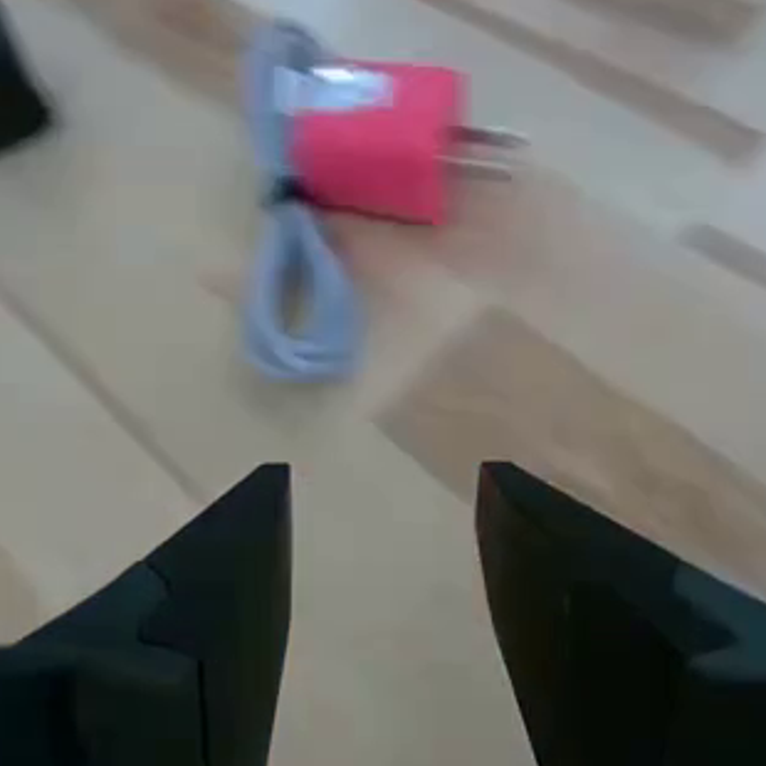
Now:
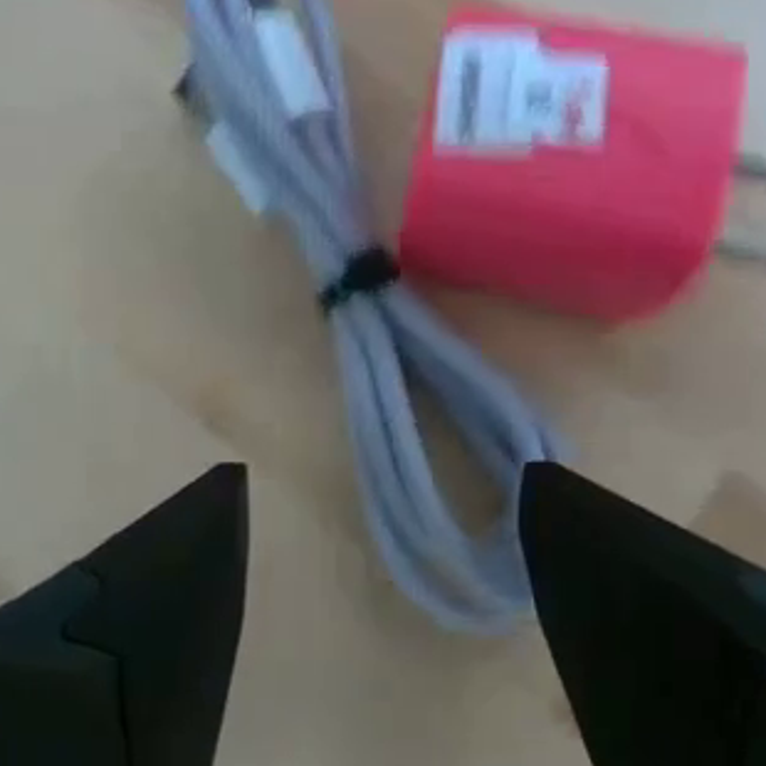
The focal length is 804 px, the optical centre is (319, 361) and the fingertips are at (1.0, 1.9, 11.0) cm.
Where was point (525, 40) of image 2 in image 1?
[340, 66]
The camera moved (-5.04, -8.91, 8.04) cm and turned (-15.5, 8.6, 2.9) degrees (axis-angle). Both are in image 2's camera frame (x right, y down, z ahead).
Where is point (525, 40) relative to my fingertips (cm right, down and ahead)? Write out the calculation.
In image 1: (340, 66)
Lens distortion: small
Corrected for the turn = (340, 66) rotated by (15.5, -8.6, -2.9) degrees = (188, -218)
Shift in x = 188 − 525 = -337 px
Pixels from centre = 188 − 319 = -131 px
Depth = (focal length × move right − pixels from centre × move ahead) ÷ shift = (804 × (-5.04) − (-131) × 8.04) ÷ (-337) = (-4052.16 − (-1053.24)) ÷ (-337) = -2998.92 ÷ (-337) = 8.9 cm
Right of the camera = (x − centre x) × depth ÷ focal length = (525 − 319) × 8.9 ÷ 804 = 2.3 cm
Down from the camera = (y − centre y) × depth ÷ focal length = (40 − 361) × 8.9 ÷ 804 = -3.6 cm
Offset = (right, down, depth) − fingertips = (2.3, -3.6, 8.9) − (1.0, 1.9, 11.0) = (1.3, -5.5, -2.1) cm
Between the fingers? no
